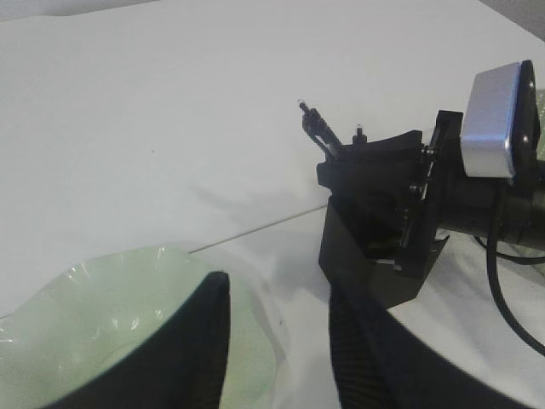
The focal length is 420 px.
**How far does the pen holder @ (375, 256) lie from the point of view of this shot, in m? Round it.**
Around 0.33 m.

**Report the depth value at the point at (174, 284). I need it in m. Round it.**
The depth is 0.38 m.

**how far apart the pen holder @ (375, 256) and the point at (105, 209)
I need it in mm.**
Around 317 mm, point to point.

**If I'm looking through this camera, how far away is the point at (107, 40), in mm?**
732 mm, roughly.

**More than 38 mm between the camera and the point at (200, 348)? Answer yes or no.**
Yes.

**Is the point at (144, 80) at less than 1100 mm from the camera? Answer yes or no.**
Yes.

